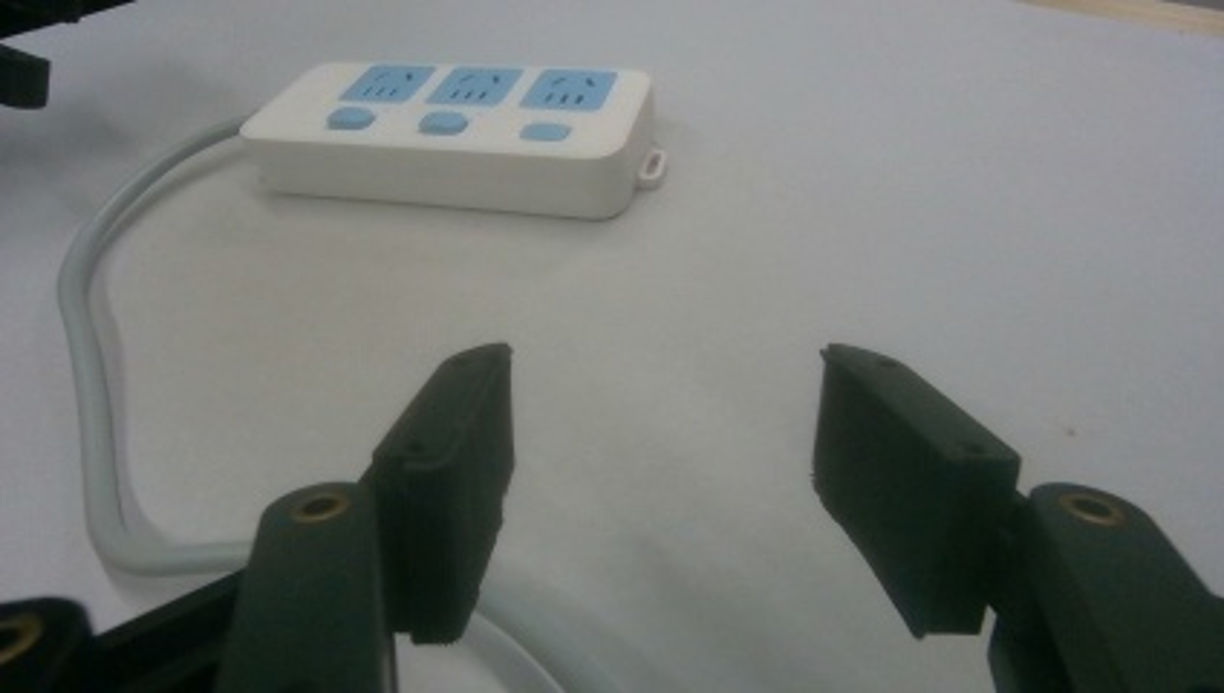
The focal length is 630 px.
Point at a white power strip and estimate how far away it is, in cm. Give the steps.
Pixel: (457, 137)
Opposite edges: (243, 131), (653, 145)
Span in the image = √((653 − 243)² + (145 − 131)²) = 410 px
Real span ≈ 17.0 cm
Depth = focal length × real span ÷ span in the image = 630 × 17.0 ÷ 410 = 26.1 cm
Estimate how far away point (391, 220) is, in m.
0.257
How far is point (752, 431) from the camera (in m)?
0.175
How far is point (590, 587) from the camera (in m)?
0.149
